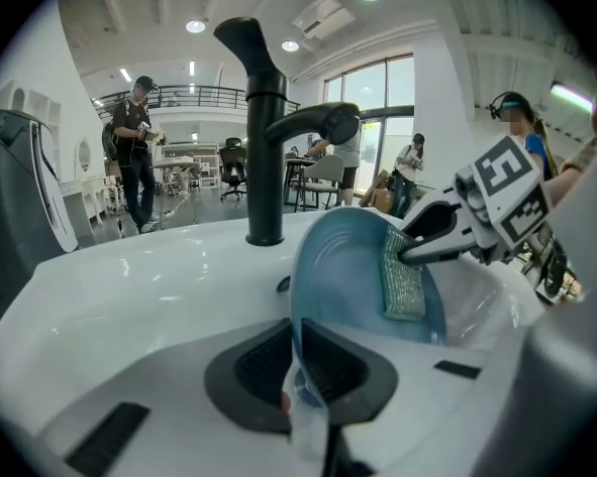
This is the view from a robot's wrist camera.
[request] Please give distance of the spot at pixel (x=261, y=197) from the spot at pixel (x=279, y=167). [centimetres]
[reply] ~3.5cm
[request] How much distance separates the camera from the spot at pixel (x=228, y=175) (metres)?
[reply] Somewhere near 2.569m.
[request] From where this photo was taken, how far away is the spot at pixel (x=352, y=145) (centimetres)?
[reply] Its depth is about 183.4cm.
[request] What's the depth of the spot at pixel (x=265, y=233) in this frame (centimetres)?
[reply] 16.5cm, roughly.
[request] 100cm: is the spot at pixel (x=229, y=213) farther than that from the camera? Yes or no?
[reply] yes
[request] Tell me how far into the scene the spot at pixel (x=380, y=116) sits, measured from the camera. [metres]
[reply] 3.151m, roughly.
